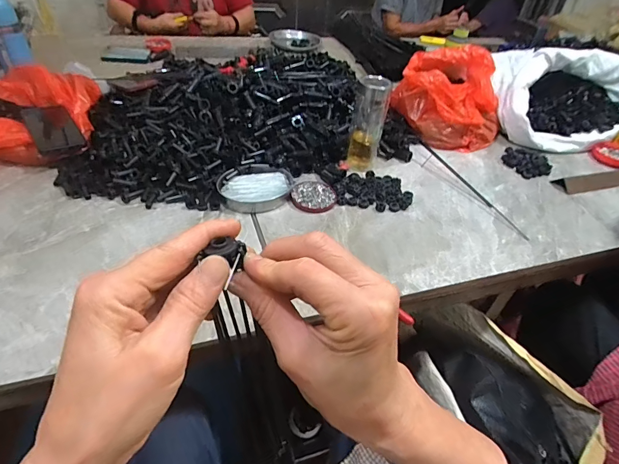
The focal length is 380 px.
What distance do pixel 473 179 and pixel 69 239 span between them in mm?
736

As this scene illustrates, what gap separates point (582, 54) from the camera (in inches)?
35.31

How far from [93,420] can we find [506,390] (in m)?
0.646

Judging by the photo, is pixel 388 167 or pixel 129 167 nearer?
pixel 129 167

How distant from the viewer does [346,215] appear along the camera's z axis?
2.220ft

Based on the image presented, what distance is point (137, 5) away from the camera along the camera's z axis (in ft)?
4.531

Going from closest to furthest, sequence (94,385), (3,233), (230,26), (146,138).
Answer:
(94,385)
(3,233)
(146,138)
(230,26)

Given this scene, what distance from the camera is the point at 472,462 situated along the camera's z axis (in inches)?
9.66

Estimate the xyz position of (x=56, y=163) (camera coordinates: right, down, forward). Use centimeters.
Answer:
(-44.7, -12.2, 68.1)

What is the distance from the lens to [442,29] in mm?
1703

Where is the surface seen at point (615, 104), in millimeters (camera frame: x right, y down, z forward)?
(764, -319, 954)

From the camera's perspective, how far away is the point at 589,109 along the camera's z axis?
3.023 feet

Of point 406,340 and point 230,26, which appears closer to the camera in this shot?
point 406,340

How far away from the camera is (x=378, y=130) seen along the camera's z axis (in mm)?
747

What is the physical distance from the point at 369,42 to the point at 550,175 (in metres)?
0.766

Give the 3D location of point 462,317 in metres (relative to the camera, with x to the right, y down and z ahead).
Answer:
(0.292, 0.162, 0.729)

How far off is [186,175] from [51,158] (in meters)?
0.244

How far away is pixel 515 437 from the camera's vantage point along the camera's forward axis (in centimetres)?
58.1

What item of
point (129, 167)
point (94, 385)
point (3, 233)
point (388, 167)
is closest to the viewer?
point (94, 385)

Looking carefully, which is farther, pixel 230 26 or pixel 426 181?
pixel 230 26

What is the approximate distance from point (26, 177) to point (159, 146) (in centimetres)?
22.2

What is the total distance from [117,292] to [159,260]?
0.025 meters

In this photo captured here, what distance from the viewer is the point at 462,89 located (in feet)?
2.973
